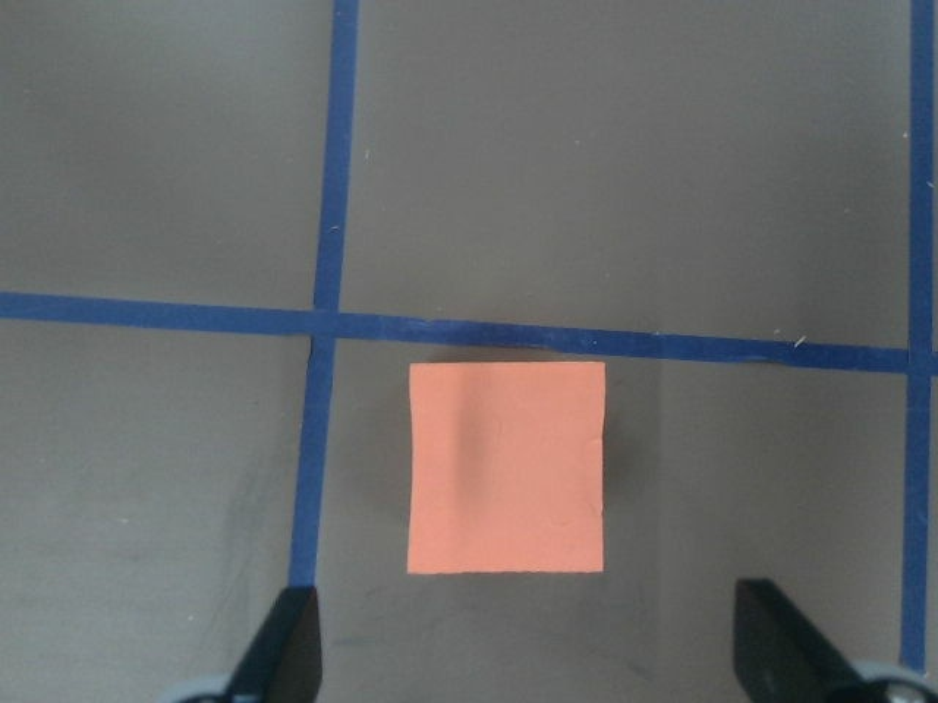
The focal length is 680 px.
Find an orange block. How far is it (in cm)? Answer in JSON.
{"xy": [506, 491], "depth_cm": 20.1}
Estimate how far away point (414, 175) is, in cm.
26.3
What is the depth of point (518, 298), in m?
0.262
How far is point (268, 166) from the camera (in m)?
0.261
